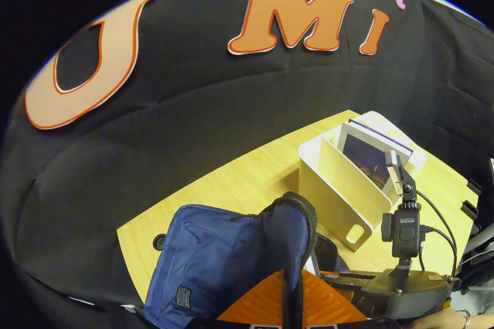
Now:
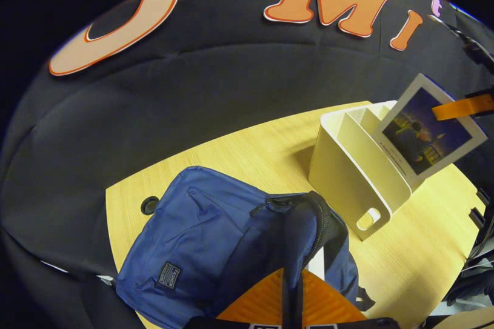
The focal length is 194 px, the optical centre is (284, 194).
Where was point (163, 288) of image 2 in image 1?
[181, 308]
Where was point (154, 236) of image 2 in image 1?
[166, 267]
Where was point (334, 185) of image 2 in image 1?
[320, 206]
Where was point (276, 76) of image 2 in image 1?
[254, 108]
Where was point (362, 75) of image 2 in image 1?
[338, 89]
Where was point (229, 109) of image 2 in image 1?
[216, 145]
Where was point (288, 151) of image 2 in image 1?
[277, 177]
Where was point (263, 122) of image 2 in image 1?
[250, 150]
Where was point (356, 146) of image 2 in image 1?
[335, 171]
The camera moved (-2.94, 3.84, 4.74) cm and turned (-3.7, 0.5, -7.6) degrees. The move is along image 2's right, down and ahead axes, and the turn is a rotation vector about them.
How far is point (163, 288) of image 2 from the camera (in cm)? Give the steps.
Same point in image 1: (181, 308)
Lens distortion: too large to triangulate
Depth ≈ 22.1 cm
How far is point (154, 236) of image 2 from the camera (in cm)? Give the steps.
Same point in image 1: (166, 267)
Lens distortion: too large to triangulate
Depth ≈ 26.3 cm
